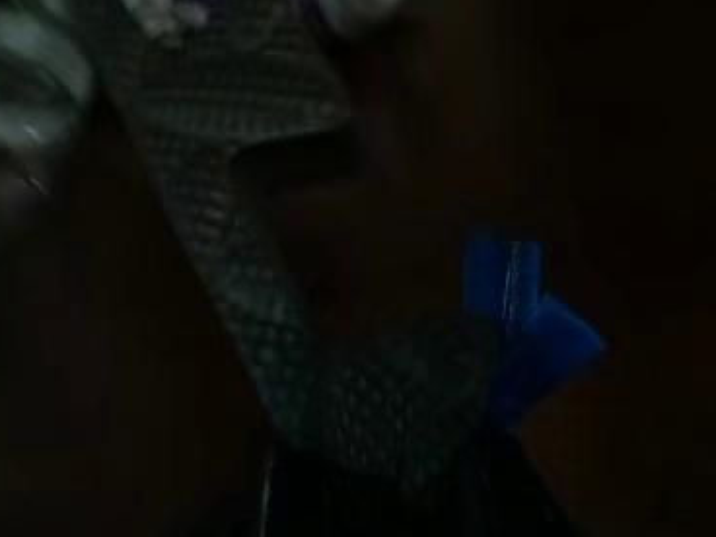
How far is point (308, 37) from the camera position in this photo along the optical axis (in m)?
0.105

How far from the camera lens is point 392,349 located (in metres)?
0.090

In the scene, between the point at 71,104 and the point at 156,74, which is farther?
the point at 71,104

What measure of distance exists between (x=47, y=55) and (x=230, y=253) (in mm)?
375

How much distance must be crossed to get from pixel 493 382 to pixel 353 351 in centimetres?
1.6

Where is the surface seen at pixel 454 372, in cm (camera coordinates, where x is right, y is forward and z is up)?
(1.1, 8.8, -1.2)

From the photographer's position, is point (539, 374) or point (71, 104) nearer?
point (539, 374)

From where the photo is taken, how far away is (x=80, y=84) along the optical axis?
43.5 cm

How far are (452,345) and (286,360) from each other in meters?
0.019

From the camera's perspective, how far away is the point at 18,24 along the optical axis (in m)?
0.418

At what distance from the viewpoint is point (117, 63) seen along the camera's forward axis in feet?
0.365

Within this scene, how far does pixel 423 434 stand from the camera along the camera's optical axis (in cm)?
8.6

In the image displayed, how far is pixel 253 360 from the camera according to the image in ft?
0.294

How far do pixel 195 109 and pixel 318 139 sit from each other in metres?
0.018

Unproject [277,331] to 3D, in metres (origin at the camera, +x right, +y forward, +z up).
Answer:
(-0.009, 0.091, -0.007)

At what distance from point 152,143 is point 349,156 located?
1.03 inches

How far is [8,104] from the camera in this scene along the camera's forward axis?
428mm

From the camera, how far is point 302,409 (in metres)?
0.087

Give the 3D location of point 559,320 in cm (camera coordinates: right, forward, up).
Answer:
(2.3, 9.0, -0.6)

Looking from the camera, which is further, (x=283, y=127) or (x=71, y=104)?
(x=71, y=104)
